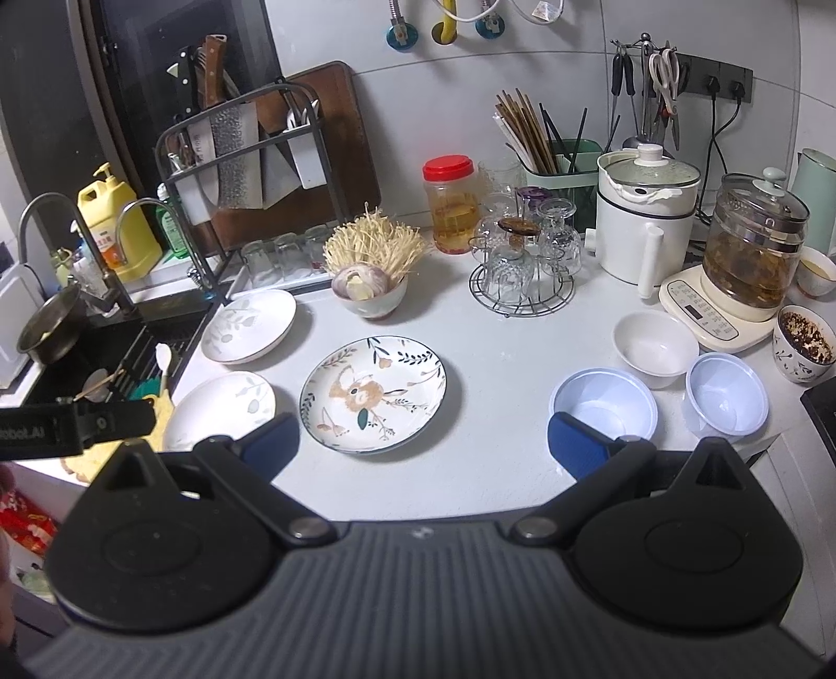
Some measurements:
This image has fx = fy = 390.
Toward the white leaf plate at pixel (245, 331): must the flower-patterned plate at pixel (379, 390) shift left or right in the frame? left
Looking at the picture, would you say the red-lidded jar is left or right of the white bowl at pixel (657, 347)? left
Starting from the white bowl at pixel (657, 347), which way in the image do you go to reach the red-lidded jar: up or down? up
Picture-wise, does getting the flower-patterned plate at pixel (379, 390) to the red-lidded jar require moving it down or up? up
